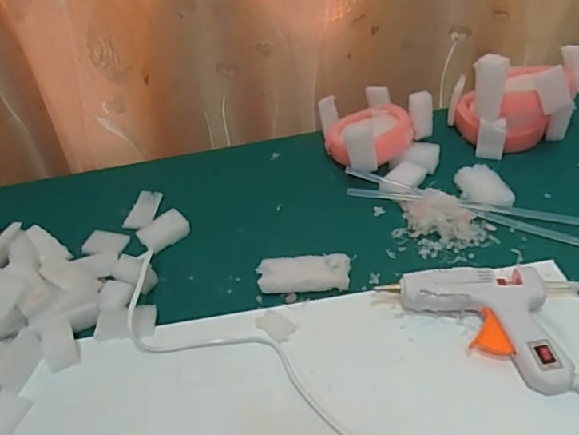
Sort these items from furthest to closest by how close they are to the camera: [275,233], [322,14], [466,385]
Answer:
[322,14], [275,233], [466,385]

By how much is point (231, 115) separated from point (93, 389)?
1.581 ft

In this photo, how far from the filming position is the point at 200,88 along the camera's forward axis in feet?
2.565

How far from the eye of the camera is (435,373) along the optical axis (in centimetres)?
43.5

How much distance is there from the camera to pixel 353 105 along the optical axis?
0.794 metres

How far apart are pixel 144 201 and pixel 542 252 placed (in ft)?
1.406

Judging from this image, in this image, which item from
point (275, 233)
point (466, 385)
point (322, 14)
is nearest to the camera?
point (466, 385)

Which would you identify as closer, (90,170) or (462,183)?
(462,183)

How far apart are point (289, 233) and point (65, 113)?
315 mm

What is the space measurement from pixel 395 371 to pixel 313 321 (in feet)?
0.276

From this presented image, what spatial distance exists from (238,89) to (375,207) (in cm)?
30.6

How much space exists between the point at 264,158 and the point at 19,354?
35.6 cm

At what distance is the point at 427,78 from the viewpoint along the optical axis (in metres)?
0.852

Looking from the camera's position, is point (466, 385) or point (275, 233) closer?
point (466, 385)

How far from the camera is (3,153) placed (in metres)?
0.768

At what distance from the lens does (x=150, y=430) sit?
0.418 m

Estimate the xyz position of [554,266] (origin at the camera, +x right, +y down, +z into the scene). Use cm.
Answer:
(24.5, 4.5, 50.6)

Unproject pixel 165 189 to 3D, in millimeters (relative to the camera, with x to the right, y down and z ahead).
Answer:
(-149, -34, 656)

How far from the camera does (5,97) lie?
0.738m

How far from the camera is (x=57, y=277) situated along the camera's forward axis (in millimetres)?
522

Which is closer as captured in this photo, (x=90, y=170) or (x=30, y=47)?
(x=30, y=47)

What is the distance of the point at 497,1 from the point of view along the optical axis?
73.2 cm

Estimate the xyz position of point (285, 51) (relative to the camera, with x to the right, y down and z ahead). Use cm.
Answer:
(-0.6, -22.4, 73.6)
